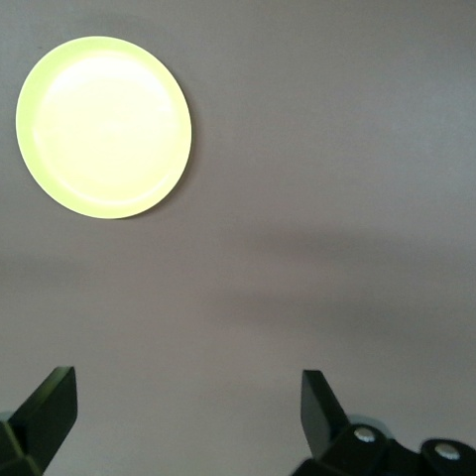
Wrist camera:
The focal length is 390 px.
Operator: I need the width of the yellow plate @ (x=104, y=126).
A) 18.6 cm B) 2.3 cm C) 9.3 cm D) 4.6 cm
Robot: A
